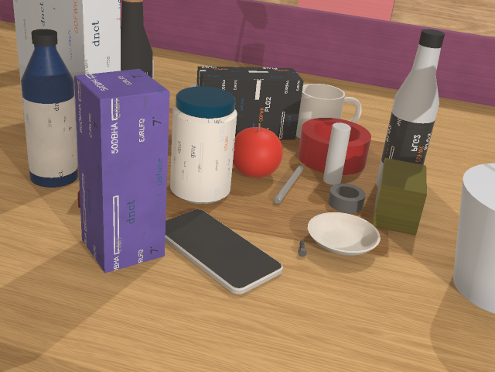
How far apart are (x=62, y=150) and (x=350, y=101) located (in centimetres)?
48.4

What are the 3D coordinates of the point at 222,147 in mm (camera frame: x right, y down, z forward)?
(-32, -49, 775)

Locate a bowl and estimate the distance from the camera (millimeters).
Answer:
(343,233), 772 millimeters

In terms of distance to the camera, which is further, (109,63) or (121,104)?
(109,63)

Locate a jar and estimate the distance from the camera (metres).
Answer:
(203, 144), 0.763 metres

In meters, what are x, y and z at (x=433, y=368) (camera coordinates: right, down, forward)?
(0.178, 0.175, 0.585)

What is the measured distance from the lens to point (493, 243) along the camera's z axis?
62.3 cm

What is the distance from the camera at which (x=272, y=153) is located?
2.799 feet

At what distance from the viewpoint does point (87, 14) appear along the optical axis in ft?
2.481

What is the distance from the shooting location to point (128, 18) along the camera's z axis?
2.854ft

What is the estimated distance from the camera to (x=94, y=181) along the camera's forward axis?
0.631 meters

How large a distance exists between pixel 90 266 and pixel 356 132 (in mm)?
483

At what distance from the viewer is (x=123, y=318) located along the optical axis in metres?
0.606

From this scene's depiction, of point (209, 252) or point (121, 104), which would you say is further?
point (209, 252)

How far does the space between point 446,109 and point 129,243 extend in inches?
31.29

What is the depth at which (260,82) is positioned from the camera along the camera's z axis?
95.7 centimetres

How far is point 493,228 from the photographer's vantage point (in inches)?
24.22

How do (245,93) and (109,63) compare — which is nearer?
(109,63)

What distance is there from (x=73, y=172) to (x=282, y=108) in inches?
13.84
